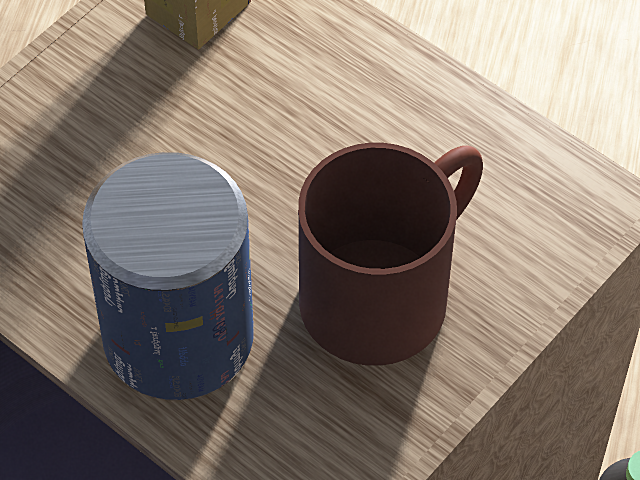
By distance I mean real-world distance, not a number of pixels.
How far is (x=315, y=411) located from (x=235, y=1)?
249 millimetres

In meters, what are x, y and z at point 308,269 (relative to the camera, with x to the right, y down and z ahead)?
(-0.005, 0.014, 0.924)

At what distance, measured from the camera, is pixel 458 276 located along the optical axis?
3.254 ft

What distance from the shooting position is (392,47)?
3.514 ft

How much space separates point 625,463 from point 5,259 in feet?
2.084

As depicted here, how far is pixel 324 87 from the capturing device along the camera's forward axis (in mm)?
1056

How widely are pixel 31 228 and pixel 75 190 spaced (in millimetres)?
31

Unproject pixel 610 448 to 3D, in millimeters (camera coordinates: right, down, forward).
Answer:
(239, 172, 1623)

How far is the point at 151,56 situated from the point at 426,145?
15.8cm

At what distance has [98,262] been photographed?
2.854 feet

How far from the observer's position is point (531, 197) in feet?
3.340

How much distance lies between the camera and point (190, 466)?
934 mm

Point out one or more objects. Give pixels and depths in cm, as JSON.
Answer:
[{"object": "mug", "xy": [380, 230], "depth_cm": 99.1}]

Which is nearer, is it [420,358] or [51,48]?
[420,358]

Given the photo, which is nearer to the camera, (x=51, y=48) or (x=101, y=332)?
(x=101, y=332)

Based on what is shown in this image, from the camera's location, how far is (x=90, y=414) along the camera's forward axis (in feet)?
3.644

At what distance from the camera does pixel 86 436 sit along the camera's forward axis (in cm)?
110.3
